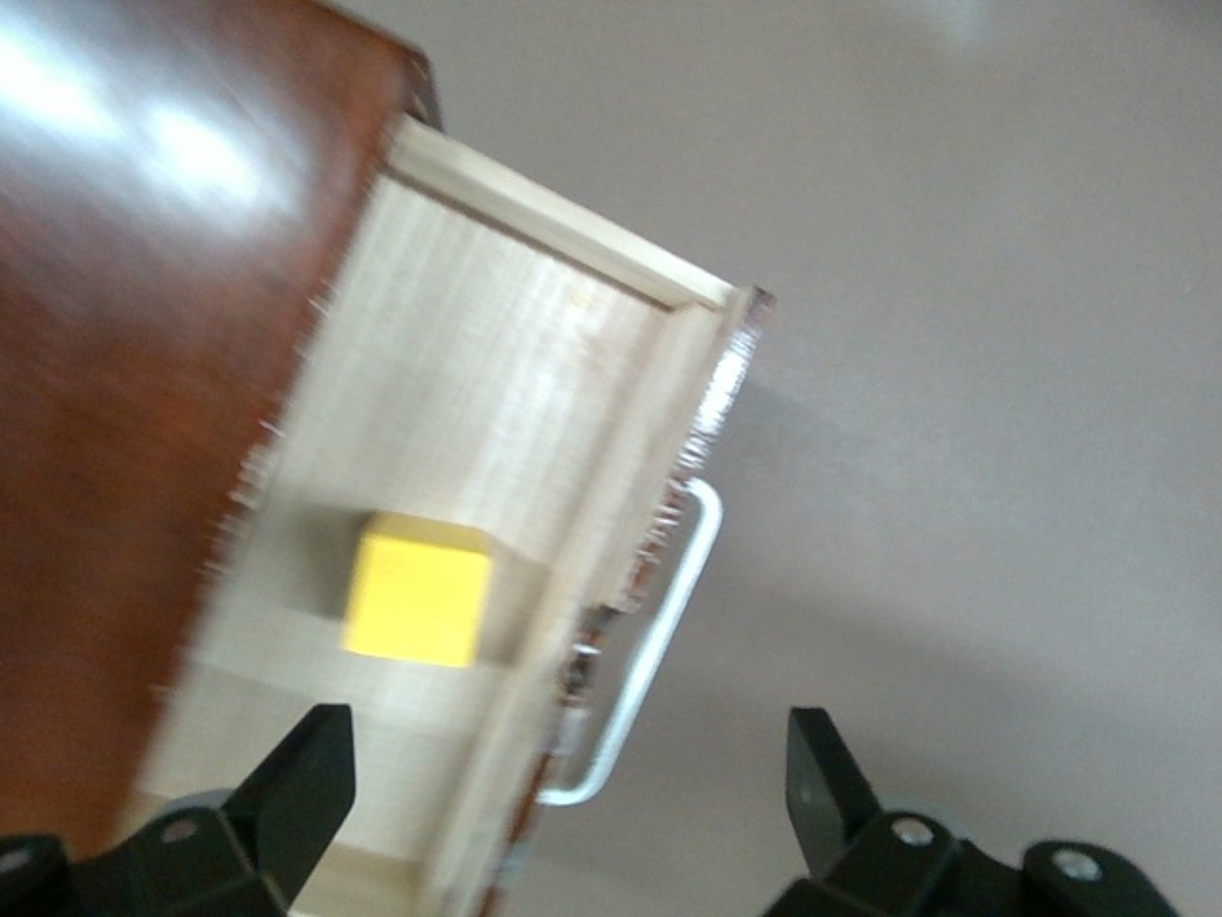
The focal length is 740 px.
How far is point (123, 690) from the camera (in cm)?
24.5
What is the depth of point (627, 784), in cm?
50.9
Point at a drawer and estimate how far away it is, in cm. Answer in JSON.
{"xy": [520, 373], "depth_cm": 34.8}
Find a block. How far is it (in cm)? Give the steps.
Position in the image: (422, 574)
Opposite edges: (352, 578), (483, 602)
Size in the image = sqrt((483 - 352)**2 + (602 - 578)**2) = 133 px
Actual size ~ 5.4 cm
Distance = focal length * actual size / size in the image = 740 * 5.4 / 133 = 30.0 cm
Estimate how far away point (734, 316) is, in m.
0.296
